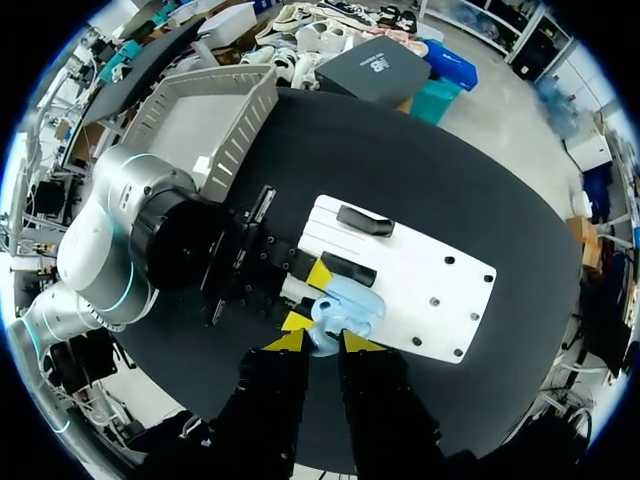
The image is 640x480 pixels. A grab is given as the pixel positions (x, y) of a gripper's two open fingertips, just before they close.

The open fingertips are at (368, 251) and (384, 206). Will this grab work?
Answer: Yes

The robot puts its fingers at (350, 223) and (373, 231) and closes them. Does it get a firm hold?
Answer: No

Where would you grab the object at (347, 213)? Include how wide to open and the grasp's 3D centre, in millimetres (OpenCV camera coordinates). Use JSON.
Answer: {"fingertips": [[357, 240], [368, 209]], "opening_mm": 43, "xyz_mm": [49, -34, 262]}

